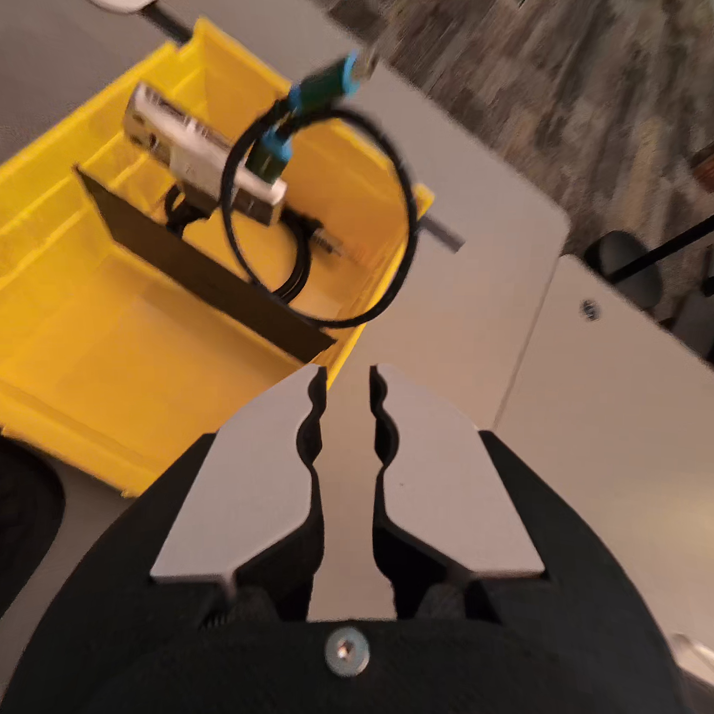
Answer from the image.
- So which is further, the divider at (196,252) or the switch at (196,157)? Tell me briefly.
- My answer is the divider.
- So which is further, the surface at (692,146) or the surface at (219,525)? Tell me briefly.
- My answer is the surface at (692,146).
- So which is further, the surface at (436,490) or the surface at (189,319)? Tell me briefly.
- My answer is the surface at (189,319).
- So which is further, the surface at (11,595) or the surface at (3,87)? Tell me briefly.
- My answer is the surface at (3,87).
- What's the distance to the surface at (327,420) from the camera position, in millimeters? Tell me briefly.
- Approximately 332 mm.
